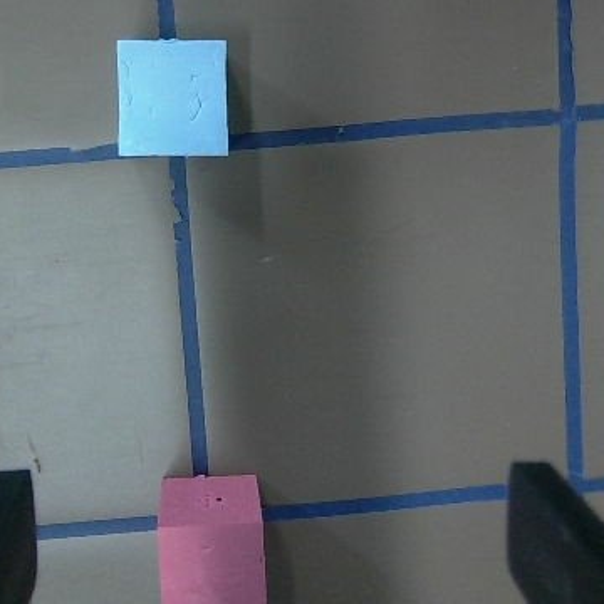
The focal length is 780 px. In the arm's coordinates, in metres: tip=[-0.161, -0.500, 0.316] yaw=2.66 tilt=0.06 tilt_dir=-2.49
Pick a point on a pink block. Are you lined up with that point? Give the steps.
Pink block: at (210, 529)
Spot straight below the gripper: (217, 267)
Gap right in the picture ≈ -0.009 m
Gap up in the picture ≈ -0.140 m
Picture right, in the arm's axes = (cos(yaw), sin(yaw)) = (cos(2.66), sin(2.66)) = (-0.886, 0.463)
Picture up, in the arm's axes = (-sin(yaw), cos(yaw)) = (-0.463, -0.886)
Move = gap right × picture right + gap up × picture up = -0.009 × (-0.886, 0.463) + (-0.140) × (-0.463, -0.886) = (0.073, 0.120) m
New position = tip + move = (-0.161, -0.500) + (0.073, 0.120) = (-0.088, -0.380) m
Length of the move = √(0.073² + 0.120²) = 0.140 m
Lined up (within 0.02 m)? 0.140 ≥ 0.02, so no
